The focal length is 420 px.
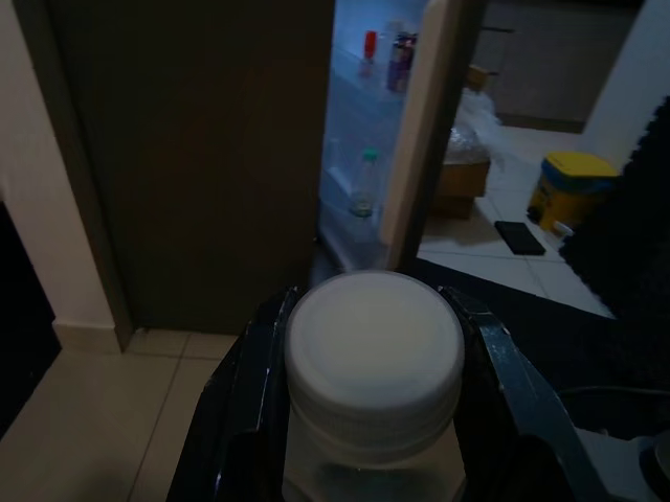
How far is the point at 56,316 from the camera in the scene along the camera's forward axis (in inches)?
40.35

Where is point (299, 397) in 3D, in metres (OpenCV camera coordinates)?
(-0.006, 0.026, 0.076)

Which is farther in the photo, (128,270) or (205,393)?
(128,270)

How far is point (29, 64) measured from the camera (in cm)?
65.8

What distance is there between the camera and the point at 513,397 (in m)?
0.067

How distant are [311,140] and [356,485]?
0.798 metres

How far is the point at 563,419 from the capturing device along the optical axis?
0.066 meters

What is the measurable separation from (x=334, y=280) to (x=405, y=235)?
0.964 metres

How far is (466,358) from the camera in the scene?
0.082 metres

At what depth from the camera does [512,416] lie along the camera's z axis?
6.5 cm

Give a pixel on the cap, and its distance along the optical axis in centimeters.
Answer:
(373, 350), 7.7 centimeters

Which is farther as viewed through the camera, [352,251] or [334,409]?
[352,251]

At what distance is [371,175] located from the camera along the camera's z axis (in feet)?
3.609

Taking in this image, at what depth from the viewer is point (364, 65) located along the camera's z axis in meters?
1.025

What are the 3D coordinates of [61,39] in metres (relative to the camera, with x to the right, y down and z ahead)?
(-0.461, -0.367, 0.704)

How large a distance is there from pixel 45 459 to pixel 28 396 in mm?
168

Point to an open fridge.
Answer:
(360, 157)

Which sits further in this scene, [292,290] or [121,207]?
[121,207]

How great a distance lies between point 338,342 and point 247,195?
848 mm
